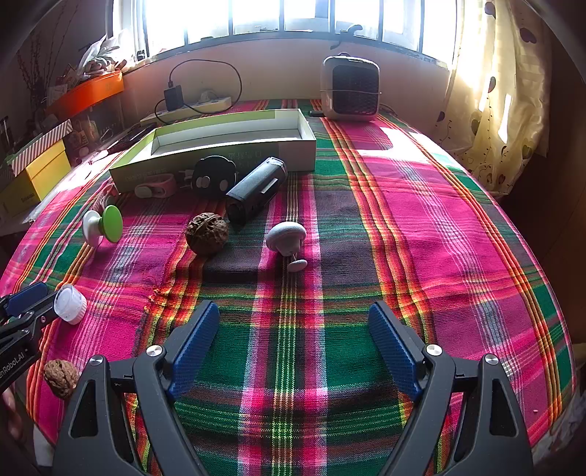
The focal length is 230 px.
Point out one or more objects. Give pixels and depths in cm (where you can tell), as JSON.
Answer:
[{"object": "curtain", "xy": [494, 103]}, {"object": "white cap", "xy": [70, 304]}, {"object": "walnut", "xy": [207, 233], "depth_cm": 13.8}, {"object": "white mushroom knob", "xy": [288, 238], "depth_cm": 13.5}, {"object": "black cylinder", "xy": [256, 189], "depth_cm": 16.5}, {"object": "small heater", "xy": [350, 88], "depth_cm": 32.3}]

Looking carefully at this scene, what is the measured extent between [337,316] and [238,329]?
5.4cm

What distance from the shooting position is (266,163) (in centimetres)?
18.6

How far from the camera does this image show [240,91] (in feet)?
1.724

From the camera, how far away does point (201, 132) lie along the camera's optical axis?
30.7 cm

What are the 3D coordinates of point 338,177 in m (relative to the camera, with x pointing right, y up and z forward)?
(0.048, 0.069, 0.218)

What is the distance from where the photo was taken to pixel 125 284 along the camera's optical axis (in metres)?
0.130

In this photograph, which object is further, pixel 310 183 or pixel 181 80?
pixel 181 80

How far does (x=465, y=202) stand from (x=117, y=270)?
1.147 ft

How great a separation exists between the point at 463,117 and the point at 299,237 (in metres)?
0.736

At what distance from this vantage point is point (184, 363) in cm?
6.7

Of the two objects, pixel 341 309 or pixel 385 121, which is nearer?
pixel 341 309

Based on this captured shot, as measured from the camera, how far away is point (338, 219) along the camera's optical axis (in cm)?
17.5

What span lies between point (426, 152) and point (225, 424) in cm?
40.5

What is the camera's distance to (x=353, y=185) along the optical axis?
21.0 cm

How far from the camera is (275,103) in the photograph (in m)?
0.498

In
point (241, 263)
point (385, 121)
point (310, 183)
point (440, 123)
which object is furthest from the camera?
point (440, 123)

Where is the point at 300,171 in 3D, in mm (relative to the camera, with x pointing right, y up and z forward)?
(10, 78, 227)
